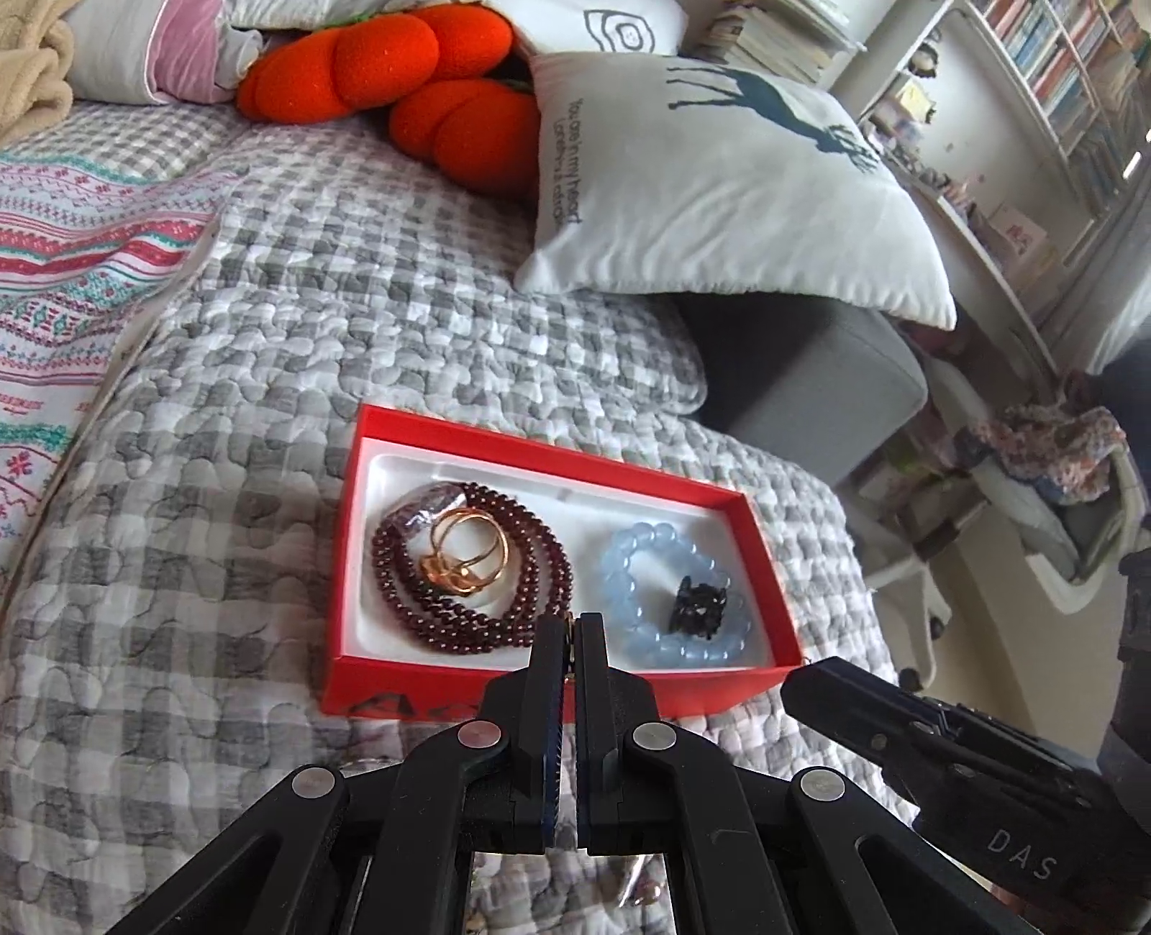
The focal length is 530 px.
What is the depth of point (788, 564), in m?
0.34
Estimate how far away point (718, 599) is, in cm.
19.8
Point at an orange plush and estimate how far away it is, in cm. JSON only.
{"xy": [403, 65], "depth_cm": 42.5}
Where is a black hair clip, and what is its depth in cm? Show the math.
Position in the image: (698, 608)
Opposite edges: (691, 636), (705, 583)
Span in pixels = sqrt((705 - 691)**2 + (636 - 583)**2) = 55 px
Real span ~ 2.2 cm
Distance = focal length * real span / span in pixels = 530 * 2.2 / 55 = 21.2 cm
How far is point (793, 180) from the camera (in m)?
0.37
